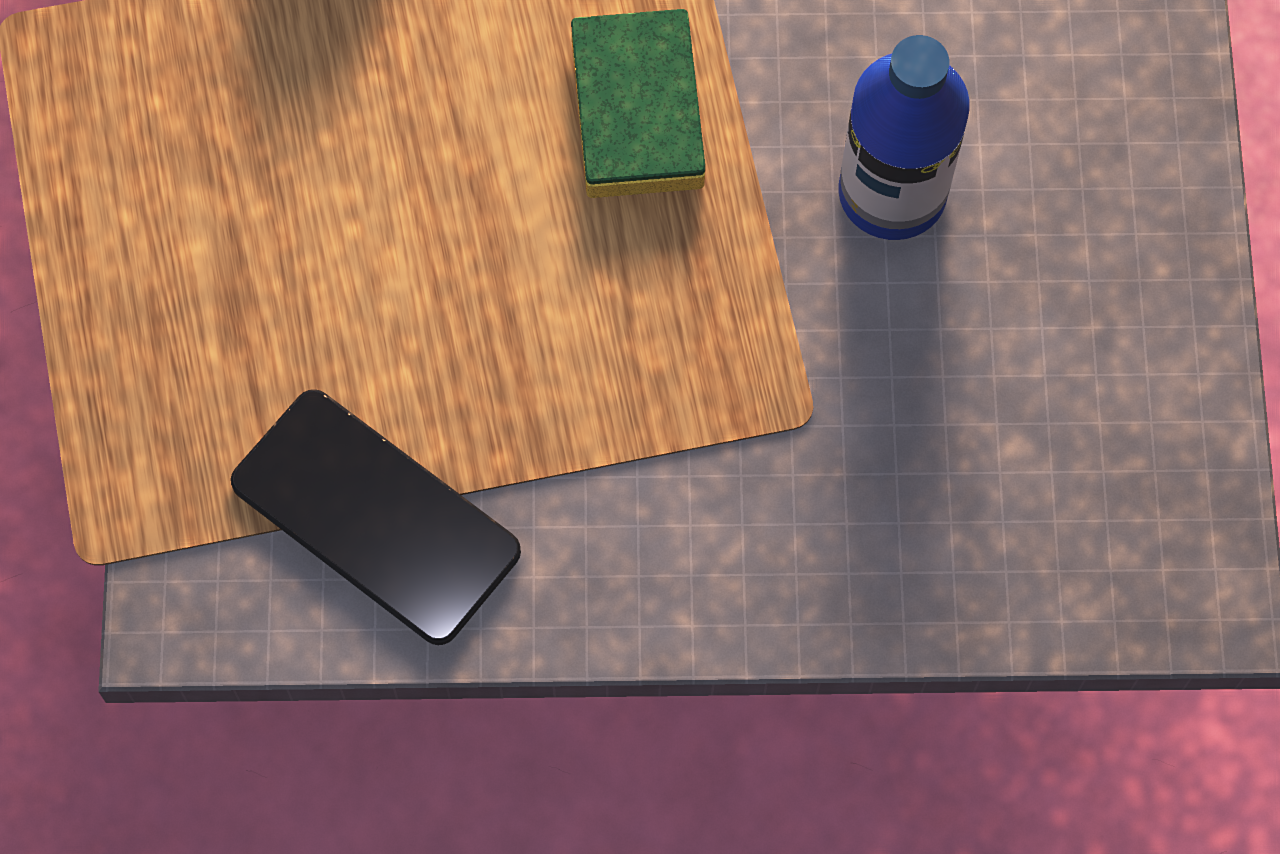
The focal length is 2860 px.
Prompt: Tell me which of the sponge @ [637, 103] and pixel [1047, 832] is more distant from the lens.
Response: Pixel [1047, 832].

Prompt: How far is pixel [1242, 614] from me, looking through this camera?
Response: Approx. 1.53m.

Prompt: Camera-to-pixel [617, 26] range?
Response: Approx. 1.62m.

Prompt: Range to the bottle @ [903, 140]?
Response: Approx. 1.49m.

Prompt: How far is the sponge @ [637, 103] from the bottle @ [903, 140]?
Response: Approx. 0.18m.

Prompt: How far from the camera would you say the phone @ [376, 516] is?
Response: Approx. 1.53m.

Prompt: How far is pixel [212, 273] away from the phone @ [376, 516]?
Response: Approx. 0.17m.

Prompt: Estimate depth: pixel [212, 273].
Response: Approx. 1.59m.

